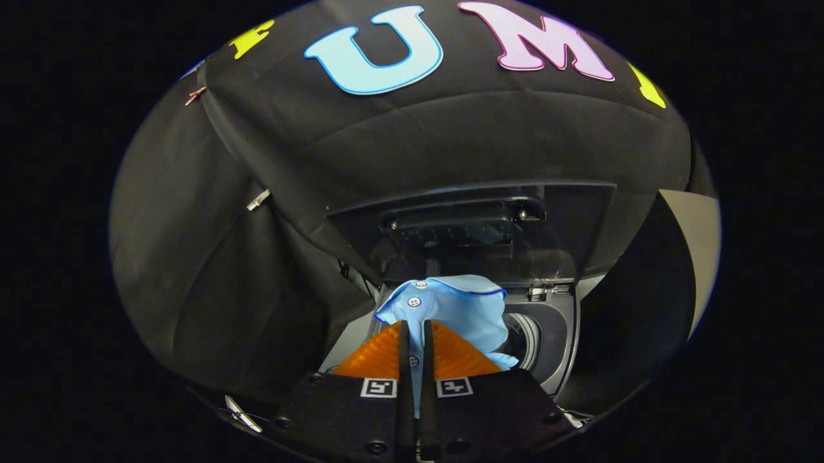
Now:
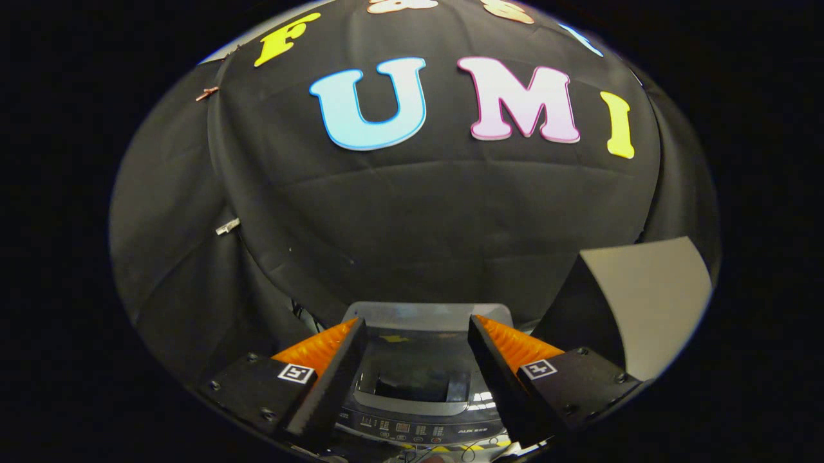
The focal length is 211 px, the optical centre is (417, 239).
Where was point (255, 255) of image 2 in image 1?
[293, 221]
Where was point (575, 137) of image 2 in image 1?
[610, 77]
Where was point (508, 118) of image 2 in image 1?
[535, 52]
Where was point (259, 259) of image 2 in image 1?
[297, 224]
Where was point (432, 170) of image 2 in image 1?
[464, 103]
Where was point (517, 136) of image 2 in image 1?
[551, 68]
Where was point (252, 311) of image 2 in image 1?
[298, 278]
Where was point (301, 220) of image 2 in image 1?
[333, 177]
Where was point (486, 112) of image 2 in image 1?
[509, 46]
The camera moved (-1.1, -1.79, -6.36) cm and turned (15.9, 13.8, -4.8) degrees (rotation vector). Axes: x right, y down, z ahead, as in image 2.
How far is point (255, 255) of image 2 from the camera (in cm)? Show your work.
Same point in image 1: (293, 221)
Lens distortion: too large to triangulate
Depth by eye ≈ 68.0 cm
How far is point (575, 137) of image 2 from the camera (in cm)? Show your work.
Same point in image 1: (610, 77)
Lens distortion: too large to triangulate
Depth by eye ≈ 44.1 cm
